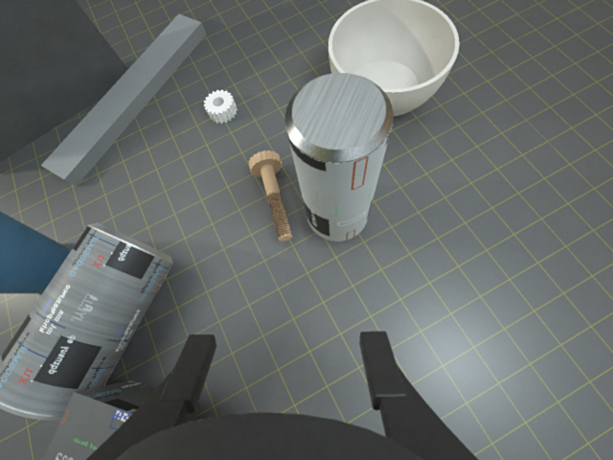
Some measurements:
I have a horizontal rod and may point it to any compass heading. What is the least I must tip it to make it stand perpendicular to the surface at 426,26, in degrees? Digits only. 8
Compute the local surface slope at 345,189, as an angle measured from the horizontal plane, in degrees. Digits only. 90
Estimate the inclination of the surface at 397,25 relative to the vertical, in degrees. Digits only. 14
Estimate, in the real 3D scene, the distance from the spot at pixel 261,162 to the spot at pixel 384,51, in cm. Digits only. 17.3
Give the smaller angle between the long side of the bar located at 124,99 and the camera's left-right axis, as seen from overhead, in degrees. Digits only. 60
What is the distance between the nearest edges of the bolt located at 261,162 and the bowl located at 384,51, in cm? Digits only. 7.8
